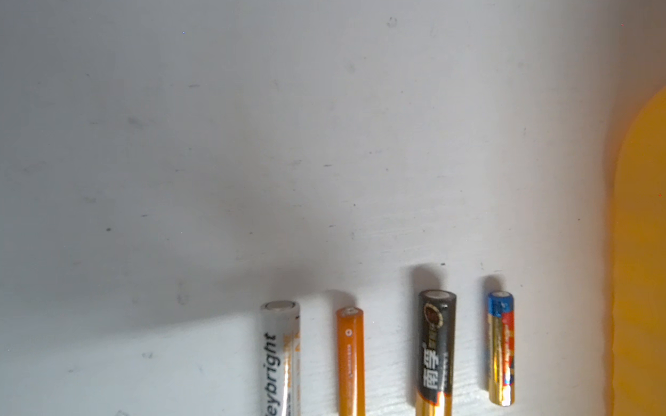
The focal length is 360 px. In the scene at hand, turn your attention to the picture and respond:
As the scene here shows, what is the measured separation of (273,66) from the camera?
5.05 inches

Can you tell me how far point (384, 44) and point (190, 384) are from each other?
0.132m

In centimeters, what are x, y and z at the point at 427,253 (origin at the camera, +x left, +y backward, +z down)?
(-3.7, -13.5, 1.7)

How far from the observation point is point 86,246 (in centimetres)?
12.7

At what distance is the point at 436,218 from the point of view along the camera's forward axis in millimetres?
134

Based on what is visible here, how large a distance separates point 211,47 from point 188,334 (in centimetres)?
9.1

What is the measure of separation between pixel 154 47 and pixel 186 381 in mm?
105

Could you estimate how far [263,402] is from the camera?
12.2 centimetres

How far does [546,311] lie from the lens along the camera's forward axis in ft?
0.458

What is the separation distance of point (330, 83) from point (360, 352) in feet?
0.295

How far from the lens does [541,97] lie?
134 millimetres

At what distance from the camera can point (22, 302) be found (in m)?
0.126

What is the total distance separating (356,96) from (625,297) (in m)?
0.133

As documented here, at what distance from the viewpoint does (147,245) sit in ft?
0.420

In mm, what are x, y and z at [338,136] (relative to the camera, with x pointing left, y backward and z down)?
(-3, -130, -23)

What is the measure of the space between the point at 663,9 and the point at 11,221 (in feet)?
0.810

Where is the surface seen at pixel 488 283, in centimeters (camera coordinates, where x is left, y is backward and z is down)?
(-6.3, -13.7, 2.9)

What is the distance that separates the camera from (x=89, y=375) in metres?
0.128
